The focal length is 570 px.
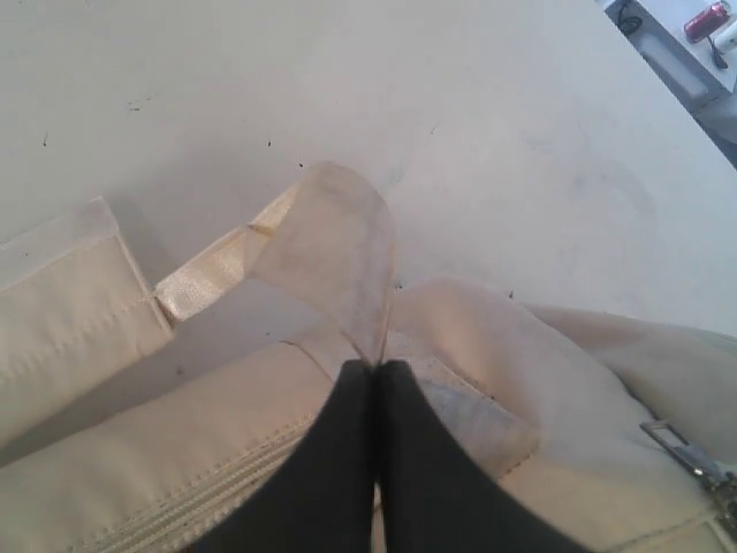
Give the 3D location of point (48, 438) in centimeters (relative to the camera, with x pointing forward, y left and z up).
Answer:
(25.7, 14.2, -8.4)

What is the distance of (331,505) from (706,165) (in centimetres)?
60.7

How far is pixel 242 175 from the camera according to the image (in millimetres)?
355

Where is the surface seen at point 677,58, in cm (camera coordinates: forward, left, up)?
(219.7, -119.2, 73.8)

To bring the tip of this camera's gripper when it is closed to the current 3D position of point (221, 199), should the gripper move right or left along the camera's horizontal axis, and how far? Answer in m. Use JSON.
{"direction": "left", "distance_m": 0.089}

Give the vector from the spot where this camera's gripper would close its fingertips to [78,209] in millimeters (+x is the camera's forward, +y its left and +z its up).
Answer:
(176, 151, 53)

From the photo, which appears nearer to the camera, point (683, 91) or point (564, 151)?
point (564, 151)

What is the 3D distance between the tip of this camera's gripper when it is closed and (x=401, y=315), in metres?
0.205

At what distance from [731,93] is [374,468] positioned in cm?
248.7

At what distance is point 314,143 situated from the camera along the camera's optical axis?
387mm

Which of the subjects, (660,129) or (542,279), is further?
(660,129)

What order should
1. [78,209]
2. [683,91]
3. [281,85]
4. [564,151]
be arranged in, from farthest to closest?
[683,91]
[564,151]
[281,85]
[78,209]

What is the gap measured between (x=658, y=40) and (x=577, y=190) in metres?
2.136

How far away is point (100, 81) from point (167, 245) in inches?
4.40

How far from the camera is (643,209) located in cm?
49.7

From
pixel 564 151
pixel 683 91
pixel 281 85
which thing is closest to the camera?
pixel 281 85

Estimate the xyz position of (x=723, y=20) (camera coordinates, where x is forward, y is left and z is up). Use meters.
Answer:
(2.249, -1.404, 0.907)

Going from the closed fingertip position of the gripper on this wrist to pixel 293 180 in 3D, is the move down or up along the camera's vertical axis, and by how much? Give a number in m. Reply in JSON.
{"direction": "up", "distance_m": 0.078}

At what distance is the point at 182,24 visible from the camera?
0.382 meters

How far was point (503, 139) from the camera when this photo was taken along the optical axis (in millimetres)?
463

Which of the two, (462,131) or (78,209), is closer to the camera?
(78,209)

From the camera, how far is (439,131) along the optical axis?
438mm

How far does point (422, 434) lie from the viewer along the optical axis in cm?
8.6

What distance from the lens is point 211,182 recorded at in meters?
0.345

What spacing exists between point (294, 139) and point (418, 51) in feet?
0.495

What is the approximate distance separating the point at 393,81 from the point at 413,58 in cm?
3.5

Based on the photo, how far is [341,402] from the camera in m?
0.096
